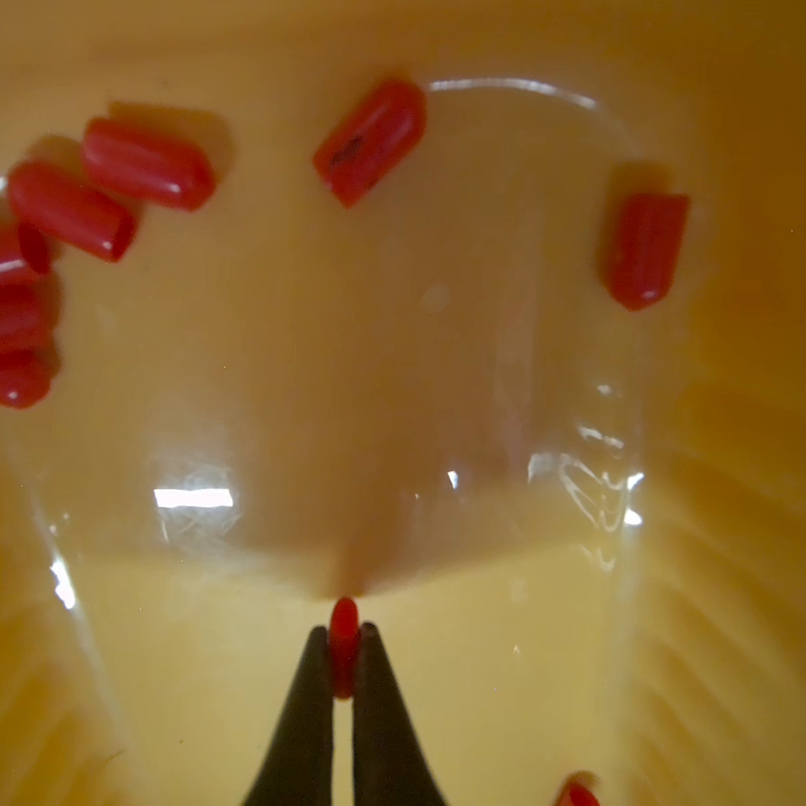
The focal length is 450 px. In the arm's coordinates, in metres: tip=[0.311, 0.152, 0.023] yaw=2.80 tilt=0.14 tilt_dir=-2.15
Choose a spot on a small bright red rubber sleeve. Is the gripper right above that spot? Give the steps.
Small bright red rubber sleeve: at (54, 203)
Spot straight below the gripper: (341, 602)
Gap right in the image ≈ -0.046 m
Gap up in the image ≈ 0.081 m
Image right, in the arm's axes = (cos(yaw), sin(yaw)) = (cos(2.80), sin(2.80)) = (-0.942, 0.335)
Image up, in the arm's axes = (-sin(yaw), cos(yaw)) = (-0.335, -0.942)
Move = gap right × image right + gap up × image up = -0.046 × (-0.942, 0.335) + 0.081 × (-0.335, -0.942) = (0.016, -0.092) m
Target = tip + move = (0.311, 0.152) + (0.016, -0.092) = (0.327, 0.060) m
Length of the move = √(0.016² + (-0.092)²) = 0.093 m
Lined up (within 0.02 m)? 0.093 ≥ 0.02, so no
